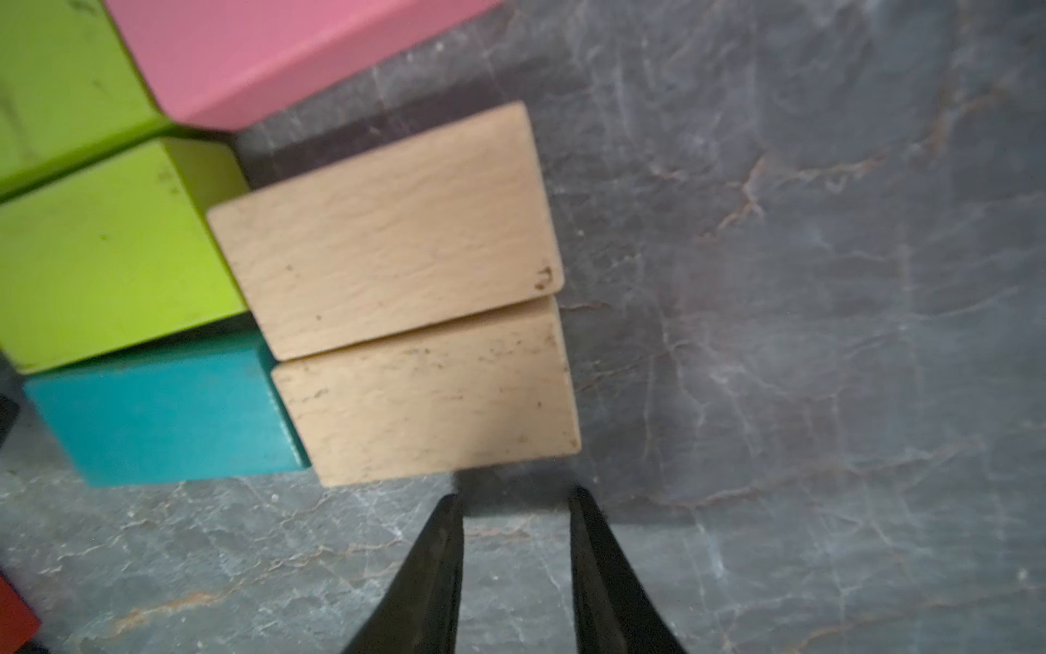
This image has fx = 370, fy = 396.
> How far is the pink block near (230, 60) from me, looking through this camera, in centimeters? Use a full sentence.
The estimated depth of the pink block near (230, 60) from the camera is 5.7 centimeters.
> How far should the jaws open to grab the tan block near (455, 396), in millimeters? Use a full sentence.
The width across the tan block near (455, 396) works out to 30 millimeters.
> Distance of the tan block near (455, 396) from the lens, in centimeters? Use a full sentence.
The camera sees the tan block near (455, 396) at a depth of 7.2 centimeters.
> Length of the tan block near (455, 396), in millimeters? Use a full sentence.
Lengthwise, the tan block near (455, 396) comes in at around 59 millimeters.
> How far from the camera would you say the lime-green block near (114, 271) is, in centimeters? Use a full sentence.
The lime-green block near (114, 271) has a depth from the camera of 7.0 centimeters.
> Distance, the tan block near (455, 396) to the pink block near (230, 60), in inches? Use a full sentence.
The Euclidean distance from the tan block near (455, 396) to the pink block near (230, 60) measures 2.5 inches.
